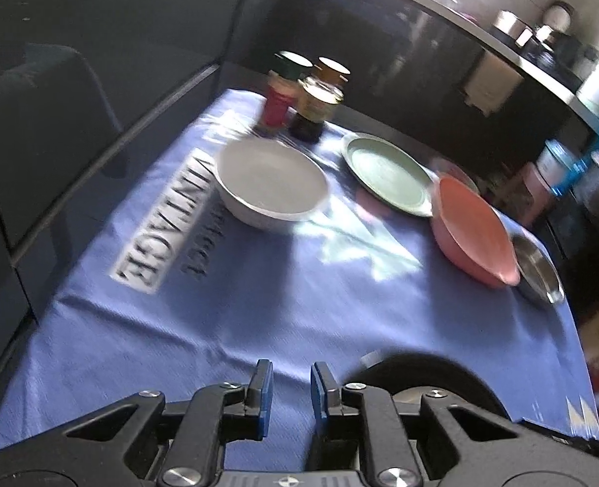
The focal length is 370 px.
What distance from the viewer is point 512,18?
136.4cm

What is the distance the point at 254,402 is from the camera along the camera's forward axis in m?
0.097

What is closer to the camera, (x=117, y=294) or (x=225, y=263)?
(x=117, y=294)

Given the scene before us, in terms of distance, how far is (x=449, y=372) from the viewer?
20.6 cm

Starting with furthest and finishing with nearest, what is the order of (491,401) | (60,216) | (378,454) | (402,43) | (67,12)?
(402,43)
(60,216)
(67,12)
(491,401)
(378,454)

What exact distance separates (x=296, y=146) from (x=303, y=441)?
314 millimetres

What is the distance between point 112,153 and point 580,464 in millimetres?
552

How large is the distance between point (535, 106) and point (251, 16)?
1.260m

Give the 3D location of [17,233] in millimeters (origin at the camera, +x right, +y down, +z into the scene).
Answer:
(-280, -19, 291)

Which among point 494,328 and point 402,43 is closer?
point 494,328

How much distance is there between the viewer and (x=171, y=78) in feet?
1.853

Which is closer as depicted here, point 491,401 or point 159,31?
point 491,401

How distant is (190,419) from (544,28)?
1959 millimetres

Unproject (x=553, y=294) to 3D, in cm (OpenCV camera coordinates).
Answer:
(35.3, 6.0, 42.0)

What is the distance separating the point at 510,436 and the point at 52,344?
221mm

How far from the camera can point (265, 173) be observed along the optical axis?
1.046 feet

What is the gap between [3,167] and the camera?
23.5 cm

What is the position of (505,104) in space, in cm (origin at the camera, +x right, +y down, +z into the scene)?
(88.8, -62.5, 134.7)

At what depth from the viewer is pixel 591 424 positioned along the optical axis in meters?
0.294

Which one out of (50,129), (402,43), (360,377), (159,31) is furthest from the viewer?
(402,43)

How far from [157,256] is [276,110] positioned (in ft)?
0.749

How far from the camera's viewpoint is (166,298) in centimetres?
22.5

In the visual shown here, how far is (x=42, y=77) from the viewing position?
23.9 cm
